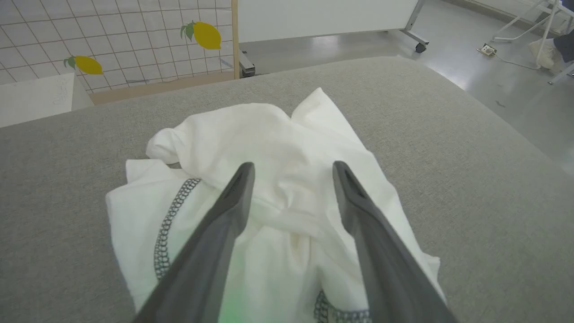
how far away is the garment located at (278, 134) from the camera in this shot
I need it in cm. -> I'd say 14.9 cm.
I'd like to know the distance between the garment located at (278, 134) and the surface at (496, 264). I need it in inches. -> Just about 9.0 in.
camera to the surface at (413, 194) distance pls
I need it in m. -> The depth is 0.217 m.
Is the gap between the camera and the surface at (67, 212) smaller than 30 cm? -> yes
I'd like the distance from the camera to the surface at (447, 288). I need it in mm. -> About 169 mm.
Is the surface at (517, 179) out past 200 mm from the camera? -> yes
